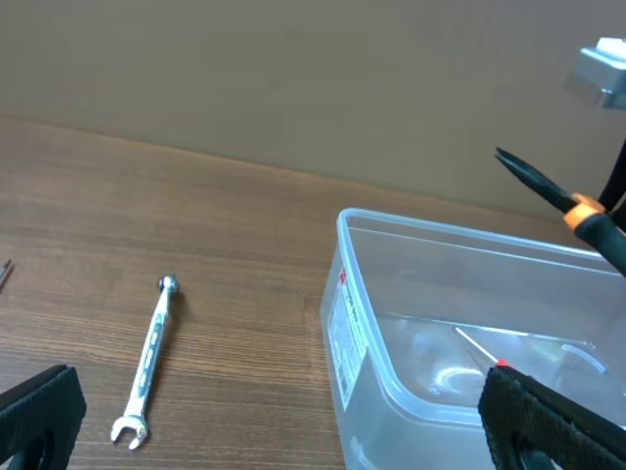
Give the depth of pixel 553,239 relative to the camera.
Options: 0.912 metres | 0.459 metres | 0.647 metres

0.647 metres

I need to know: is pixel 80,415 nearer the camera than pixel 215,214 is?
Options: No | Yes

Yes

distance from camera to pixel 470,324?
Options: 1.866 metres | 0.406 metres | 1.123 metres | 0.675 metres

0.406 metres

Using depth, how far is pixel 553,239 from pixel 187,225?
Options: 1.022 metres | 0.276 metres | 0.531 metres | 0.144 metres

0.531 metres

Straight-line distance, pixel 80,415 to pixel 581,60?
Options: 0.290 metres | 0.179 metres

0.290 metres

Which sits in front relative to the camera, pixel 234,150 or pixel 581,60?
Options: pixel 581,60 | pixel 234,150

pixel 581,60

